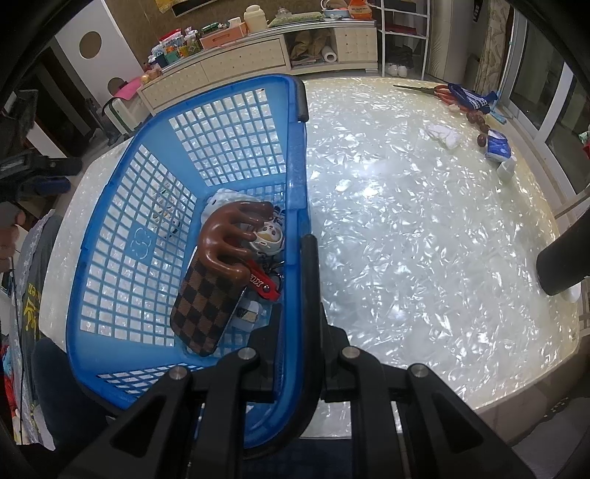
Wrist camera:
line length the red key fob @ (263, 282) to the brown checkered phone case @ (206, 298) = 0.052 metres
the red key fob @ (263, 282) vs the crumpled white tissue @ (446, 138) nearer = The red key fob
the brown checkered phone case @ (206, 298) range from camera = 0.181 metres
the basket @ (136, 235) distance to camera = 0.175 metres
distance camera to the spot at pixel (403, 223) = 0.223 metres
